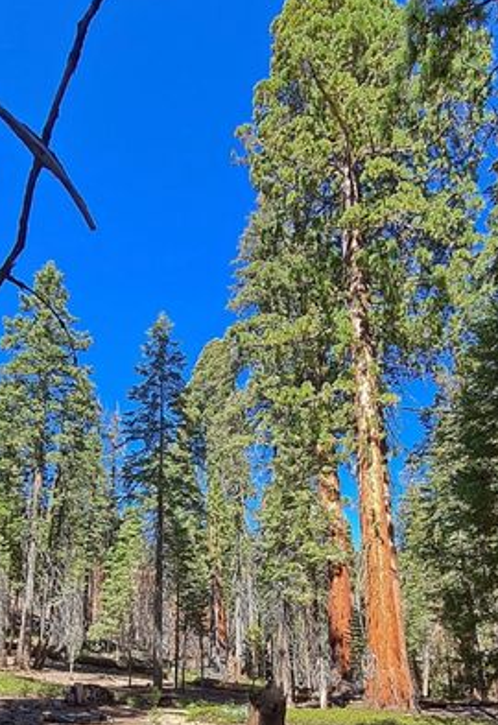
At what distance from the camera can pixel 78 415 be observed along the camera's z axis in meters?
25.5

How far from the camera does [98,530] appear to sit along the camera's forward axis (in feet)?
139

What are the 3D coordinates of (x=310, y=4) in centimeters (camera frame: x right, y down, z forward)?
(115, -689, 1335)

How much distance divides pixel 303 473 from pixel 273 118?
25.3 feet

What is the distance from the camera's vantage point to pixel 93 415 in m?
26.6

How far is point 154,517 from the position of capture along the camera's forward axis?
24.9 meters

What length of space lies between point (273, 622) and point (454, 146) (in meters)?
26.1

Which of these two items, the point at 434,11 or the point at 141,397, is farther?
the point at 141,397

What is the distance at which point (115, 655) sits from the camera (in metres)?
38.8

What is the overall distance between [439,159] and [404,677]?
9.02 meters

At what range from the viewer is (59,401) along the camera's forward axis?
24.9m

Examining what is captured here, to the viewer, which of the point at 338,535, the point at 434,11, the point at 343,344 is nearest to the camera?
the point at 434,11

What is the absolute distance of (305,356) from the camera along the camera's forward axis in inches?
575

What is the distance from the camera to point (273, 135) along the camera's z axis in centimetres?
1372

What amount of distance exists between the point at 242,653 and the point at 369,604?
30.7m

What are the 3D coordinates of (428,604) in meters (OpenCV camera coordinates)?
(7.85, 10.66, 29.00)

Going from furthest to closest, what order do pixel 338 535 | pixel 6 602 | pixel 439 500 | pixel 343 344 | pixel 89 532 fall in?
1. pixel 89 532
2. pixel 6 602
3. pixel 439 500
4. pixel 338 535
5. pixel 343 344

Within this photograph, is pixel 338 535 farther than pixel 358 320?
Yes

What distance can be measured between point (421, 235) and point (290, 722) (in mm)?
9195

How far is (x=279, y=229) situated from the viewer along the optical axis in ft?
44.8

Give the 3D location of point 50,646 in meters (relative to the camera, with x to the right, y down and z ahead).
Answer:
(-10.37, 14.88, 32.93)

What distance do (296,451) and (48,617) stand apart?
2132cm

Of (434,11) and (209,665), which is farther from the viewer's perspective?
(209,665)
